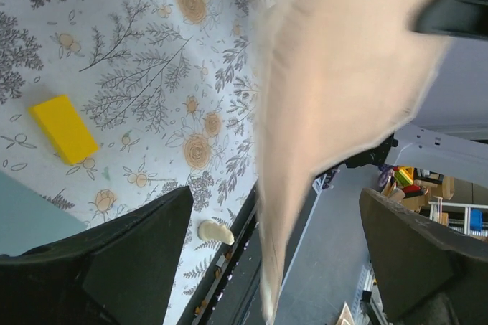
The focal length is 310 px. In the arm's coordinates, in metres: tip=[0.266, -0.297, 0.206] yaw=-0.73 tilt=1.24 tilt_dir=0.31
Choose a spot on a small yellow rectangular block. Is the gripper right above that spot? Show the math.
Small yellow rectangular block: pixel (57, 118)
Spot straight below the gripper: (84, 188)
Offset right in the image ≈ -0.028 m
Offset up in the image ≈ 0.053 m
Image right, in the arm's axes = (cos(yaw), sin(yaw)) = (cos(-0.73), sin(-0.73)) = (0.745, -0.667)
Image up, in the arm's axes = (-sin(yaw), cos(yaw)) = (0.667, 0.745)
Move = offset right × image right + offset up × image up = -0.028 × (0.745, -0.667) + 0.053 × (0.667, 0.745) = (0.014, 0.058) m
Goal = tip + move = (0.266, -0.297) + (0.014, 0.058) = (0.280, -0.239) m
Distance to move = √(0.014² + 0.058²) = 0.060 m
Lined up (within 0.02 m)? 0.060 ≥ 0.02, so no
